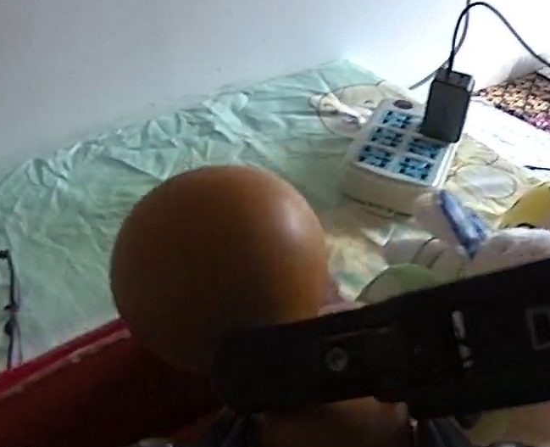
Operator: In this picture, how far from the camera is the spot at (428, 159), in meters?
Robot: The depth is 0.611 m.
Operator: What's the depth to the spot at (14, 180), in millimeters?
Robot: Roughly 614 mm.
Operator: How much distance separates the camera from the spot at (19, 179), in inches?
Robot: Roughly 24.2 in.
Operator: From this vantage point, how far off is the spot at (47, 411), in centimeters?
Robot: It's 28.3 cm away.
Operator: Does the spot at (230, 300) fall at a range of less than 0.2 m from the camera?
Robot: yes
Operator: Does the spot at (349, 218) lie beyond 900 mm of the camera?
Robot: no
